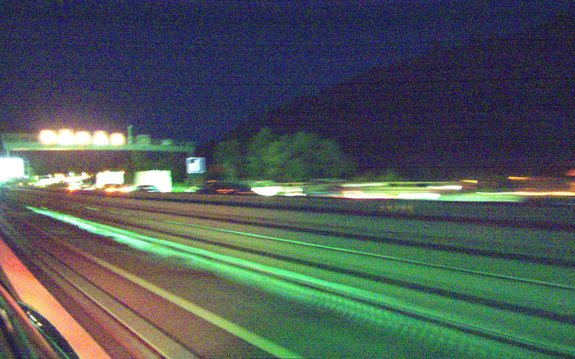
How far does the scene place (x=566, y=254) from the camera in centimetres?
169

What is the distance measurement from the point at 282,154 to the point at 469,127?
55.5 metres

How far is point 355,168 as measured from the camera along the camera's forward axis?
4055 centimetres

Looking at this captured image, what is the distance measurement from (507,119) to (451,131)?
10840 mm

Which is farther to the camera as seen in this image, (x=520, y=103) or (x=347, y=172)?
(x=520, y=103)

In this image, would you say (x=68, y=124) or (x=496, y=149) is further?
(x=496, y=149)

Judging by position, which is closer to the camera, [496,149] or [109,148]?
[109,148]

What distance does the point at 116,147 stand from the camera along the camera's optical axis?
137ft

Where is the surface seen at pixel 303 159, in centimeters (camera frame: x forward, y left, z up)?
(3849, -266, 232)

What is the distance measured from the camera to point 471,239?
202cm

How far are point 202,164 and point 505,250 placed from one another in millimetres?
50385

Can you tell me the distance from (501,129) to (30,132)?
8413 cm

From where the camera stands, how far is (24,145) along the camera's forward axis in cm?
3488

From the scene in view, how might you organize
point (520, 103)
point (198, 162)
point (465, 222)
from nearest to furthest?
point (465, 222) < point (198, 162) < point (520, 103)

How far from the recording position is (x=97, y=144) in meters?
40.1

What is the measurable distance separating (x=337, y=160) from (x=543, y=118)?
139 feet

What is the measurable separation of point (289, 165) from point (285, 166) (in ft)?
6.49

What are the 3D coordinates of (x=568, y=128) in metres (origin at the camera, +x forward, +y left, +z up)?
(51.88, -49.51, 8.38)

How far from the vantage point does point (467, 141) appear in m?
71.3

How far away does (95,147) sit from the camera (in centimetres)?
4003

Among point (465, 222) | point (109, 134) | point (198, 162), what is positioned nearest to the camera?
point (465, 222)

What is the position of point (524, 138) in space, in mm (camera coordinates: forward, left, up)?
(61756, -49935, 8003)

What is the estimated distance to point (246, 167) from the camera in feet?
156
